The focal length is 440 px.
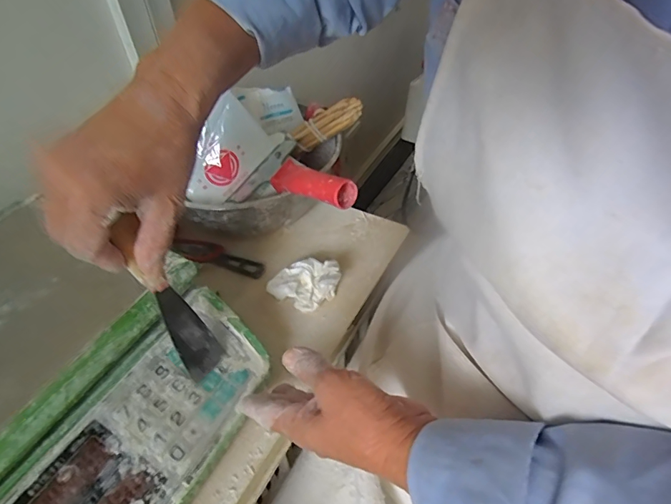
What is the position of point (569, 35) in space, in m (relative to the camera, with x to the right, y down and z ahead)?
(0.080, -0.074, 0.150)

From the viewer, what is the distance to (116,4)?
1.686 feet

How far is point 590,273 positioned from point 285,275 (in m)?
0.357

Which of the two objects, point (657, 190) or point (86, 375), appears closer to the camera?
point (657, 190)

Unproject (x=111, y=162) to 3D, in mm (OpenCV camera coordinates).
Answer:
(-124, -49, 241)

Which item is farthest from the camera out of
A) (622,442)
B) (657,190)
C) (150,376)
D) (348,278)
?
(348,278)

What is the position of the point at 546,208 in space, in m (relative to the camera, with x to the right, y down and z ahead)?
(0.086, -0.018, 0.178)

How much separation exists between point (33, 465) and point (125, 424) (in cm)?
5.9

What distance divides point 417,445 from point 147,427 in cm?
20.9

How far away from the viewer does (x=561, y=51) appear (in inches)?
6.12

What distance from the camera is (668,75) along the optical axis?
0.391ft

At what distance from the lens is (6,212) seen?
1.418ft

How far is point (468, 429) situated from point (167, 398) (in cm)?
23.1

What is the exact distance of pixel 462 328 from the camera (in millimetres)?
322

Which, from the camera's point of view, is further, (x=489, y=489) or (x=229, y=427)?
(x=229, y=427)

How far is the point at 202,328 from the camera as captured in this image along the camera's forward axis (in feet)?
1.169

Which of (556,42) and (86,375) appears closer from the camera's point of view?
(556,42)

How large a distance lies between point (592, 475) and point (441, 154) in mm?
162

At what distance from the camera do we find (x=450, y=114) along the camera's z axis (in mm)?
212

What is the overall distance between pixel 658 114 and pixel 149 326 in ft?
1.128

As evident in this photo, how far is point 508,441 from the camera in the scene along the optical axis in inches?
9.02

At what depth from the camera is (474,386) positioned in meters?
0.301

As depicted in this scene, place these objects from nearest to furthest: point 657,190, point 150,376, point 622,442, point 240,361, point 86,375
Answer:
1. point 657,190
2. point 622,442
3. point 86,375
4. point 150,376
5. point 240,361
